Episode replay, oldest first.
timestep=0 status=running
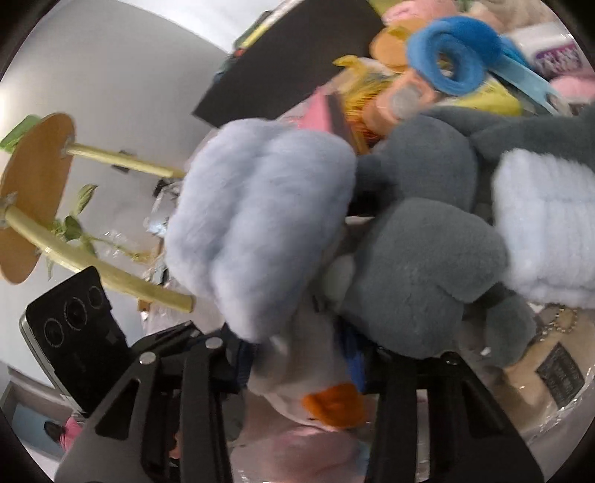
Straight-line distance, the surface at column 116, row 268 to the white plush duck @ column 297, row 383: thirty centimetres.
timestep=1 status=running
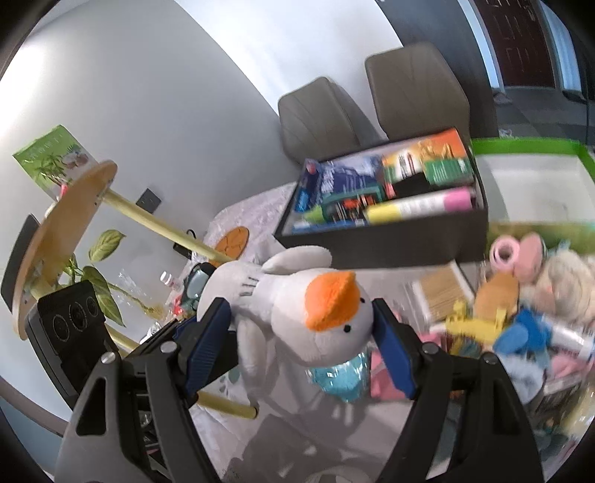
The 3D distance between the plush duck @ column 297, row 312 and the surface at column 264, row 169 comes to one hundred twenty-four centimetres.
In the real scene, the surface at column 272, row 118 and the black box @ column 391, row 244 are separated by one hundred thirty-one centimetres, point to point.
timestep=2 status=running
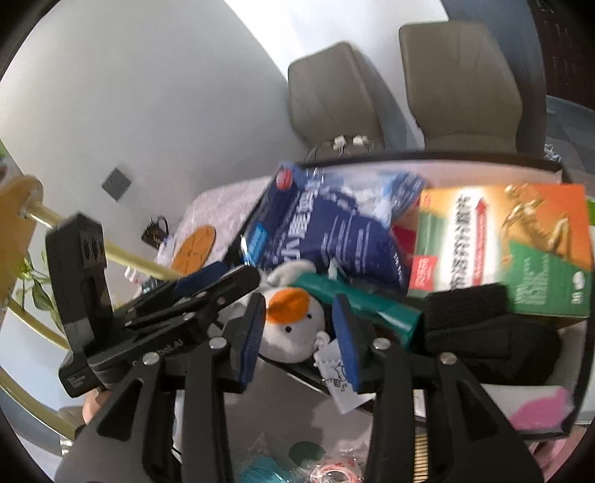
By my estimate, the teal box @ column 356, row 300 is fourteen centimetres from the camera.
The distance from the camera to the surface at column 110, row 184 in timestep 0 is sixty-six centimetres.
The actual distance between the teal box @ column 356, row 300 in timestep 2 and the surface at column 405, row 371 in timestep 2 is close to eight centimetres.
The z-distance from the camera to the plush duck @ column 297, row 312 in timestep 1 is ten centimetres.
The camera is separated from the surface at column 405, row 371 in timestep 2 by six centimetres.
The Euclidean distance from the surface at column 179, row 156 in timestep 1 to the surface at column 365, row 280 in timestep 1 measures ninety centimetres.
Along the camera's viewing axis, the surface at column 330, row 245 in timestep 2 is eighteen centimetres out.
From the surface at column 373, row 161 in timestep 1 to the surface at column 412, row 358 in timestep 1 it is thirty-eight centimetres.
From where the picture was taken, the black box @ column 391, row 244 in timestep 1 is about thirty-one centimetres away.
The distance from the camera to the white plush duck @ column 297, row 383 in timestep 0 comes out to eight centimetres.
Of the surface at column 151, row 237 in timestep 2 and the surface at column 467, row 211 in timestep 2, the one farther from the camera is the surface at column 151, row 237 in timestep 2.
